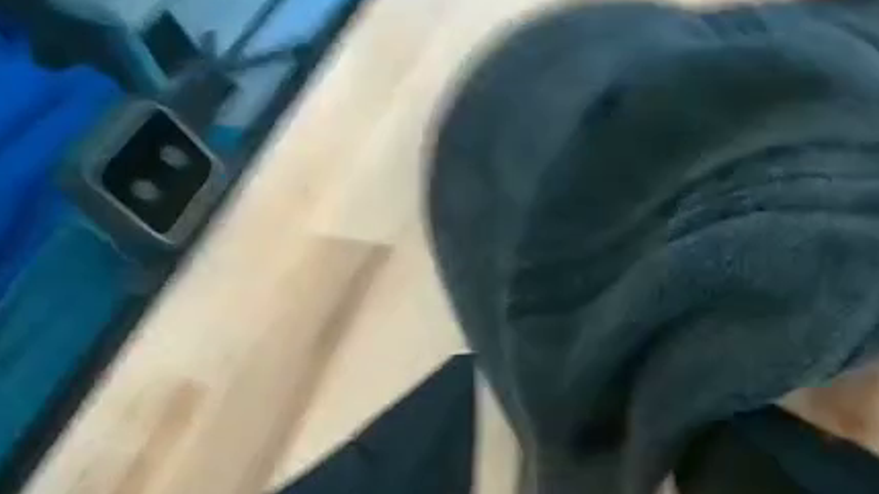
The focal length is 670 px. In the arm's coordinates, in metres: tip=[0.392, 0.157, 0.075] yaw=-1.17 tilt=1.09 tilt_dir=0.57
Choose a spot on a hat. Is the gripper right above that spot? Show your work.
Hat: at (761, 189)
Going straight down, the gripper lands at: (579, 377)
Gap right in the image ≈ 0.031 m
Gap up in the image ≈ 0.004 m
Image right, in the arm's axes = (cos(yaw), sin(yaw)) = (cos(-1.17), sin(-1.17)) = (0.390, -0.921)
Image up, in the arm's axes = (-sin(yaw), cos(yaw)) = (0.921, 0.390)
Move = gap right × image right + gap up × image up = 0.031 × (0.390, -0.921) + 0.004 × (0.921, 0.390) = (0.016, -0.027) m
Goal = tip + move = (0.392, 0.157) + (0.016, -0.027) = (0.408, 0.130) m
Length of the move = √(0.016² + (-0.027)²) = 0.031 m
Lined up (within 0.02 m)? 0.031 ≥ 0.02, so no
